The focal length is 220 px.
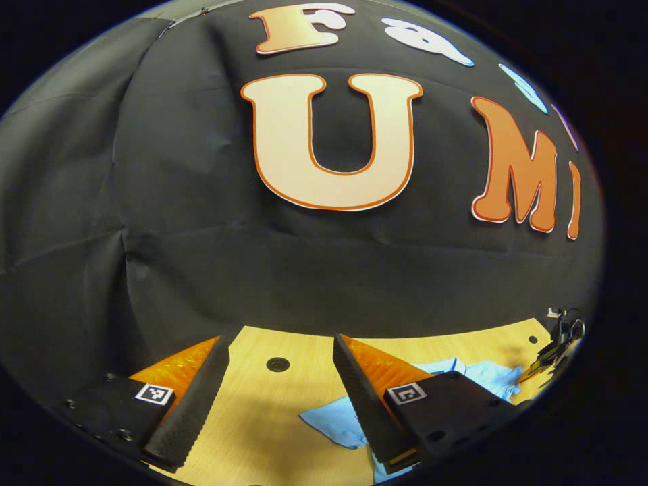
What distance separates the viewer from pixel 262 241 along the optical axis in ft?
1.446

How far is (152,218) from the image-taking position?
34.8cm

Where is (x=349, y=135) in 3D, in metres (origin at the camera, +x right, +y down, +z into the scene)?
(0.055, -0.214, 0.338)

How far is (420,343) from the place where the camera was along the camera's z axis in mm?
515

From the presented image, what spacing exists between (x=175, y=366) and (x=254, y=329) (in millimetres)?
516

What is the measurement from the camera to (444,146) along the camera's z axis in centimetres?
31.8

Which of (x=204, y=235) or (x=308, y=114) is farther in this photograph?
(x=204, y=235)

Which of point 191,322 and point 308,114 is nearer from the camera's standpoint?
point 308,114

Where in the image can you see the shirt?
(336, 421)

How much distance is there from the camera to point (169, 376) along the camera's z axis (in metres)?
0.069

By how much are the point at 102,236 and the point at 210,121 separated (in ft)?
1.215

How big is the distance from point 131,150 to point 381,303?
0.686m

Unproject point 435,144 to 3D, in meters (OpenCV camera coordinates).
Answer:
(0.213, -0.201, 0.320)

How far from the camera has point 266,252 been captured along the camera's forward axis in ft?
1.469

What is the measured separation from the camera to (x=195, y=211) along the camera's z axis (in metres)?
0.392

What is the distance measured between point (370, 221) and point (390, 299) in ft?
0.711

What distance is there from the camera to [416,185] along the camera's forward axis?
1.177ft
